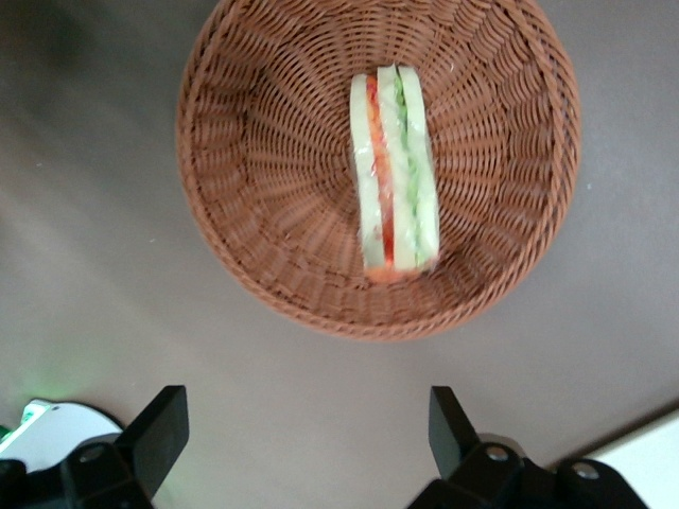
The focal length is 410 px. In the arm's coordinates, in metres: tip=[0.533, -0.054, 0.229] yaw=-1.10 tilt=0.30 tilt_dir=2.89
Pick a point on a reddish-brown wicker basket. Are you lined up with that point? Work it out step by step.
Reddish-brown wicker basket: at (266, 159)
Going straight down, the gripper lands at: (378, 221)
Offset right in the image ≈ -0.097 m
Offset up in the image ≈ 0.055 m
Image right, in the arm's axes = (cos(yaw), sin(yaw)) = (cos(-1.10), sin(-1.10)) = (0.454, -0.891)
Image up, in the arm's axes = (-sin(yaw), cos(yaw)) = (0.891, 0.454)
Move = offset right · image right + offset up · image up = -0.097 · (0.454, -0.891) + 0.055 · (0.891, 0.454) = (0.005, 0.111) m
Target = tip + move = (0.533, -0.054) + (0.005, 0.111) = (0.538, 0.057) m
Distance to move = √(0.005² + 0.111²) = 0.111 m
Lined up (within 0.02 m)? 0.111 ≥ 0.02, so no
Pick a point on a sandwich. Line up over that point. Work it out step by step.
Sandwich: at (393, 175)
Going straight down, the gripper lands at: (378, 221)
Offset right in the image ≈ 0.019 m
Offset up in the image ≈ 0.060 m
Image right, in the arm's axes = (cos(yaw), sin(yaw)) = (cos(-1.10), sin(-1.10)) = (0.454, -0.891)
Image up, in the arm's axes = (-sin(yaw), cos(yaw)) = (0.891, 0.454)
Move = offset right · image right + offset up · image up = 0.019 · (0.454, -0.891) + 0.060 · (0.891, 0.454) = (0.062, 0.010) m
Target = tip + move = (0.533, -0.054) + (0.062, 0.010) = (0.595, -0.044) m
Distance to move = √(0.062² + 0.010²) = 0.063 m
Lined up to begin with (within 0.02 m)? 0.063 ≥ 0.02, so no
